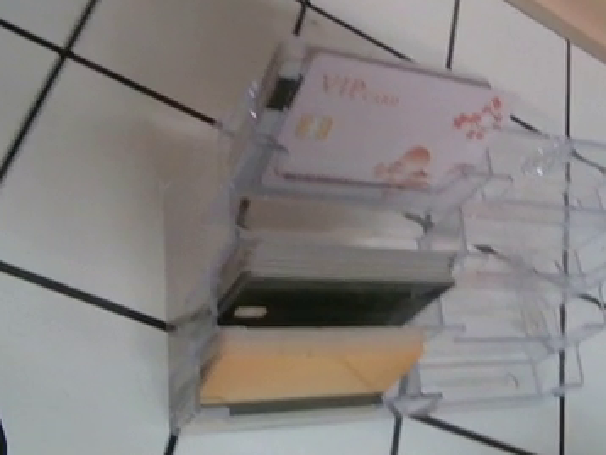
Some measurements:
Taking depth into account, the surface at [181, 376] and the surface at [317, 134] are eleven centimetres apart.
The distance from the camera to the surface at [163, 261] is twenty-nine centimetres.
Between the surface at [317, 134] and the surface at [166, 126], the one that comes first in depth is the surface at [317, 134].
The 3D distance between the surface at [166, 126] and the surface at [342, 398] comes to fourteen centimetres.
